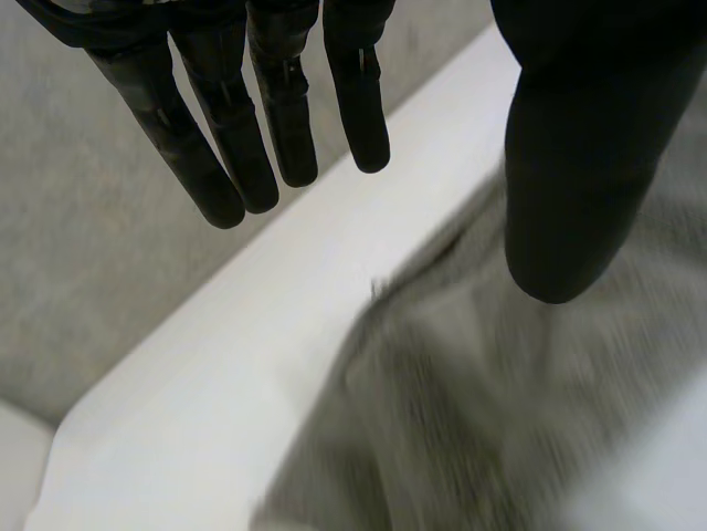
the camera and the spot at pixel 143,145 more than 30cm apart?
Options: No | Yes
Yes
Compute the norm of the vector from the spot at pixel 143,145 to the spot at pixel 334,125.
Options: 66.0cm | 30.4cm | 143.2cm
30.4cm
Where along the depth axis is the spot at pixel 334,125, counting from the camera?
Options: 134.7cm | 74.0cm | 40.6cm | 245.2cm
74.0cm
